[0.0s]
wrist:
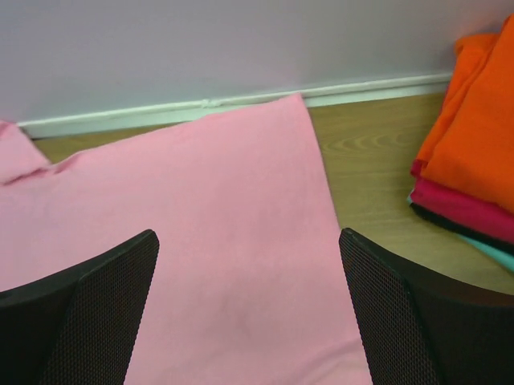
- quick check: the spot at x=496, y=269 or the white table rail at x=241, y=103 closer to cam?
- the spot at x=496, y=269
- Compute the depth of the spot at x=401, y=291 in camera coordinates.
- 8.4 cm
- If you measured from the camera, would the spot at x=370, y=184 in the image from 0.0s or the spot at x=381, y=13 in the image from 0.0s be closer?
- the spot at x=381, y=13 in the image from 0.0s
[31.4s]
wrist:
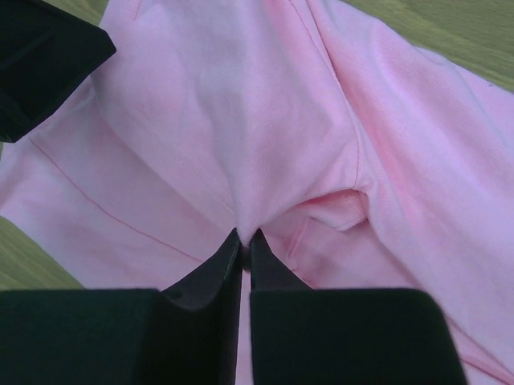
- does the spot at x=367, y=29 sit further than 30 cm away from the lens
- no
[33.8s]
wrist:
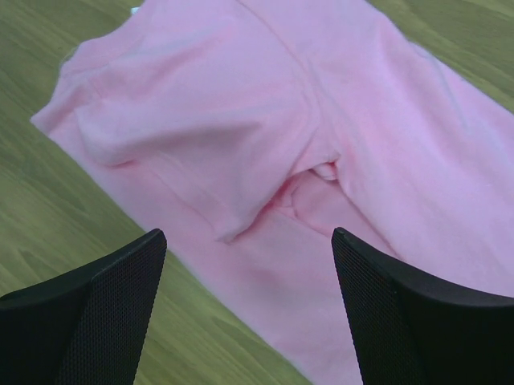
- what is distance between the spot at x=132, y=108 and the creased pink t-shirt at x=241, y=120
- 10.2 cm
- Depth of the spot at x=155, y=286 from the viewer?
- 13.6 cm
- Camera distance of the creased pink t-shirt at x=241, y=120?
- 22.5 cm
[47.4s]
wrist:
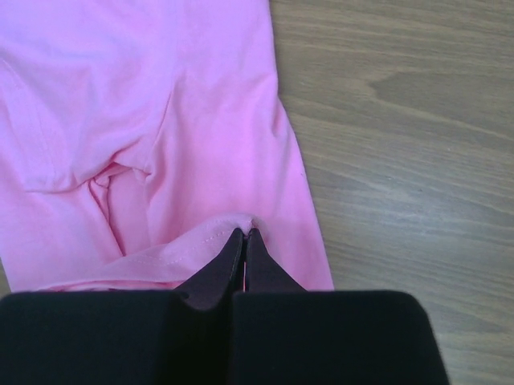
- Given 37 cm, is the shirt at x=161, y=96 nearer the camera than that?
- yes
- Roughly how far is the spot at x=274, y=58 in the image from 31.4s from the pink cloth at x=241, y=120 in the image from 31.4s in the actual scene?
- 3.8 cm
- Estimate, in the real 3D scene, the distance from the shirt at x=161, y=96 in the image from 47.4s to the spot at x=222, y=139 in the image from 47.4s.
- 4.7 cm
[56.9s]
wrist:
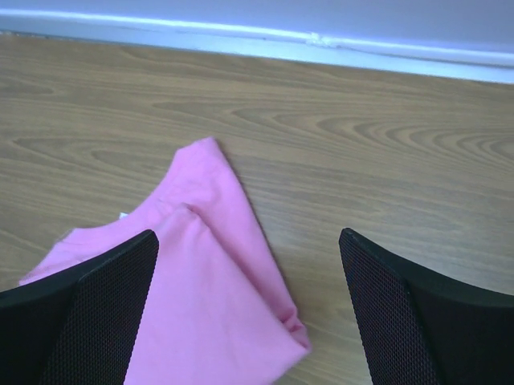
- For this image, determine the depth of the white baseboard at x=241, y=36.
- 35.3 cm
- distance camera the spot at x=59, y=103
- 39.3 cm
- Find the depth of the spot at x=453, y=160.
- 28.0 cm
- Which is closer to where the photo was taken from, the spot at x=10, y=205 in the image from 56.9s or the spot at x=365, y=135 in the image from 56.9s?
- the spot at x=365, y=135 in the image from 56.9s
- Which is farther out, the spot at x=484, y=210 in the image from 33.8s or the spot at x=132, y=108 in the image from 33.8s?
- the spot at x=132, y=108 in the image from 33.8s
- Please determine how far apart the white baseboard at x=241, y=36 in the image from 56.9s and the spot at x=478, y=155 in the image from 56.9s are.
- 26.9 cm
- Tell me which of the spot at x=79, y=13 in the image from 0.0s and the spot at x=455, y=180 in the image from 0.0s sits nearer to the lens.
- the spot at x=455, y=180 in the image from 0.0s
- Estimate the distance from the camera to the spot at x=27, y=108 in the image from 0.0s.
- 50.7 cm
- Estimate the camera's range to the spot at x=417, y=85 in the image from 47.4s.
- 21.6 cm
